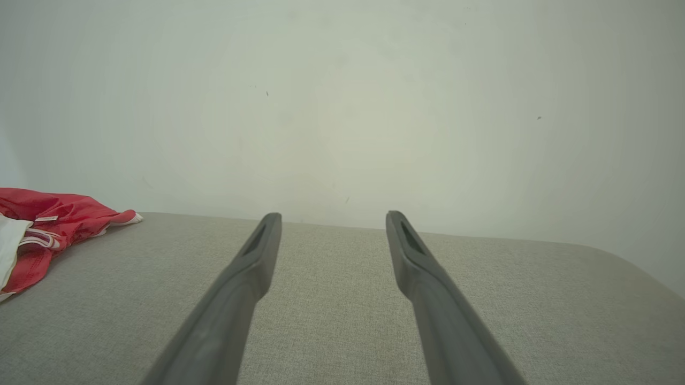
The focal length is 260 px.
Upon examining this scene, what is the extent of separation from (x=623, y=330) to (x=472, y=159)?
15.24 inches

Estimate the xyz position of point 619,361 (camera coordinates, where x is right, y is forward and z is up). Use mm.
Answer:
(253, 223, -137)

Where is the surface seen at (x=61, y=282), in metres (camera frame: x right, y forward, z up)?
(-0.375, 0.326, -0.093)

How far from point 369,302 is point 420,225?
1.245 feet

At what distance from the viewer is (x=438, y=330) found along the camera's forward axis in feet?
0.215

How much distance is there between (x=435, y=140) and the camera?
0.561m

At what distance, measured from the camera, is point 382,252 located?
395 mm

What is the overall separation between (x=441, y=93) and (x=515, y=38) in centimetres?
15.8

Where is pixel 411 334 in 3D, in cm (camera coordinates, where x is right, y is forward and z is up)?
(6.6, 25.4, -11.9)

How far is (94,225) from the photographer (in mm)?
433

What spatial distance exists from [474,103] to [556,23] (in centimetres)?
19.0

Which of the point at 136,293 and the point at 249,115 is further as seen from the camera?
the point at 249,115

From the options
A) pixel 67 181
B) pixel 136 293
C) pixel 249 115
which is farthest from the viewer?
pixel 67 181

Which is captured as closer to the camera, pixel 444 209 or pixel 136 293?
pixel 136 293

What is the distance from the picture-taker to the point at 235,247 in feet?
1.314

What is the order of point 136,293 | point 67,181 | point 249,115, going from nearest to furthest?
point 136,293, point 249,115, point 67,181

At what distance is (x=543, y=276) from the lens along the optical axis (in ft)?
1.123

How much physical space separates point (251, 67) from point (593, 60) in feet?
2.251

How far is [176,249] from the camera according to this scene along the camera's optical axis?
0.397 metres

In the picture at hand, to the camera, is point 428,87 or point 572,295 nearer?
point 572,295

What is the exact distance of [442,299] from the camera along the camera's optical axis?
0.071 meters

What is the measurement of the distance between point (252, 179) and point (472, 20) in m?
0.585

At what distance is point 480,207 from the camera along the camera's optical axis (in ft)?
1.935
